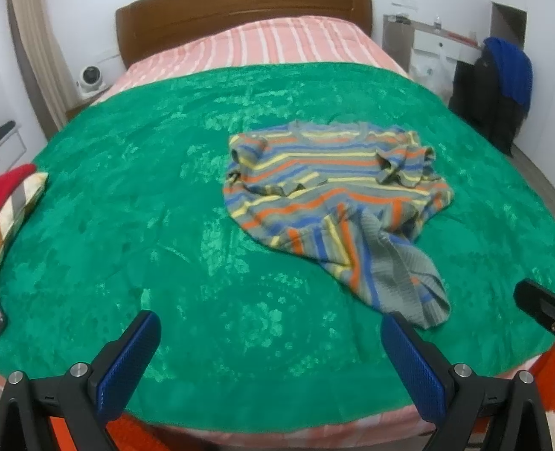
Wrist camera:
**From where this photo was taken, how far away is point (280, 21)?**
As far as I can tell, point (280, 21) is 1.221 m from the camera.

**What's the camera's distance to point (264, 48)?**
The estimated depth of point (264, 48) from the camera is 1.177 m.

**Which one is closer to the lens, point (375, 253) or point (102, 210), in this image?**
For point (375, 253) versus point (102, 210), closer to the camera is point (375, 253).

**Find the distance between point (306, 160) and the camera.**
Point (306, 160) has a depth from the camera of 0.429 m.

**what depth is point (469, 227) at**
Relative to the camera, point (469, 227) sits at a depth of 0.320 m.

